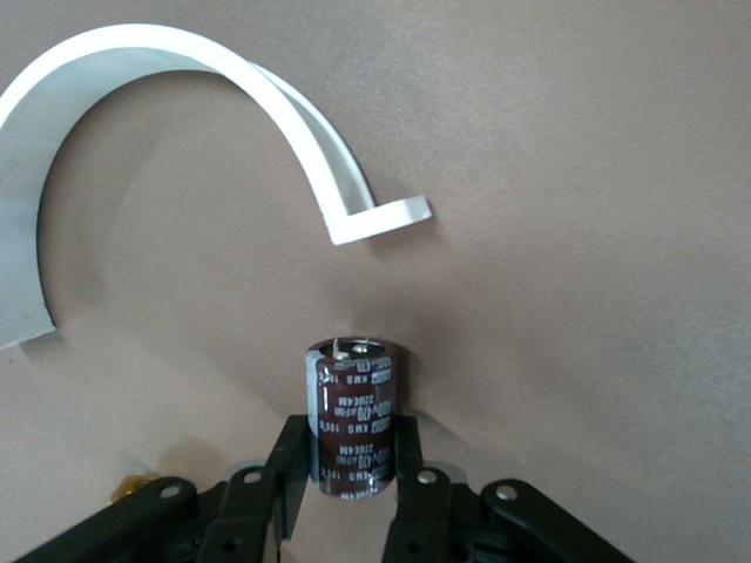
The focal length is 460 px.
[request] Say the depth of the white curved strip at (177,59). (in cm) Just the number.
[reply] 15.3
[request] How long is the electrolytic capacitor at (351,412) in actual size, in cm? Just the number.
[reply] 5.1
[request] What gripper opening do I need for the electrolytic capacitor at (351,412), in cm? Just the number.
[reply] 2.8
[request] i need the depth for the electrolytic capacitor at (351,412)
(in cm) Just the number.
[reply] 13.9
